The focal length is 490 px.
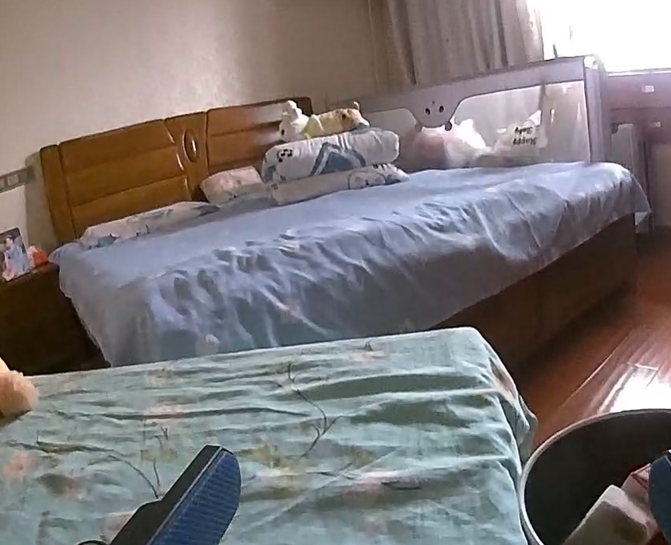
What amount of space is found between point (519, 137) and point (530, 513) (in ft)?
6.535

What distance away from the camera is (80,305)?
144.3 centimetres

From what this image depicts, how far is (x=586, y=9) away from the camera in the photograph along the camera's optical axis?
224.4 cm

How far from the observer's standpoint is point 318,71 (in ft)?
10.408

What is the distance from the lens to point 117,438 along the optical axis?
0.453m

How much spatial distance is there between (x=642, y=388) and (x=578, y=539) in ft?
3.426

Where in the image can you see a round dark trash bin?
[531,503]

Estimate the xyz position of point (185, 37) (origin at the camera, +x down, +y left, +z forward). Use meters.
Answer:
(-1.379, 0.949, 2.596)

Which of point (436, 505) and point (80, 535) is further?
point (80, 535)

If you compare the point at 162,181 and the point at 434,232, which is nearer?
the point at 434,232

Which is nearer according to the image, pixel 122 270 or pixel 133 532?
pixel 133 532

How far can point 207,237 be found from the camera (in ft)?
4.681

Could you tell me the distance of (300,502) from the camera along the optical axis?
0.314 metres

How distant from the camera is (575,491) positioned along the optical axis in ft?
1.097

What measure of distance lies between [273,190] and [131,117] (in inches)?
44.02

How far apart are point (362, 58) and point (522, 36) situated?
124.9cm

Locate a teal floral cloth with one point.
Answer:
[311,527]

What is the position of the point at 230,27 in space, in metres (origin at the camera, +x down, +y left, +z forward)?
(-1.512, 0.715, 2.754)

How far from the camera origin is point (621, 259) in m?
1.594
